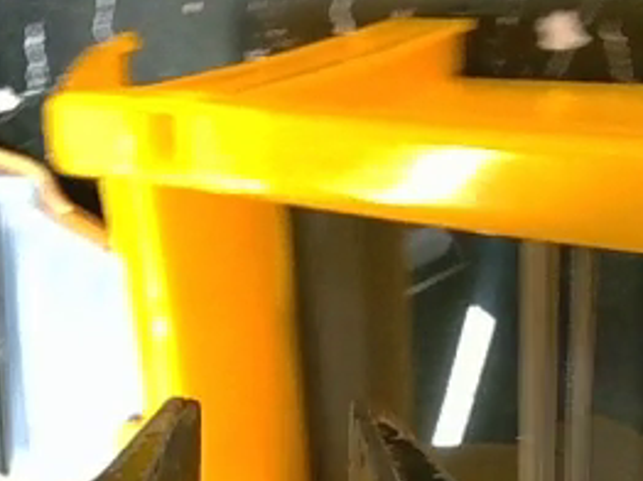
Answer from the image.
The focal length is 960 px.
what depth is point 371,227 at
~19.1 cm
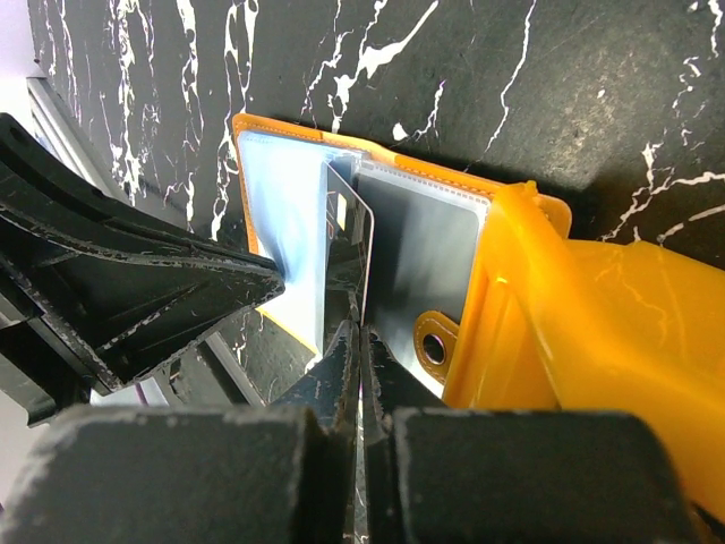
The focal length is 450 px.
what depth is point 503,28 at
~11.6 cm
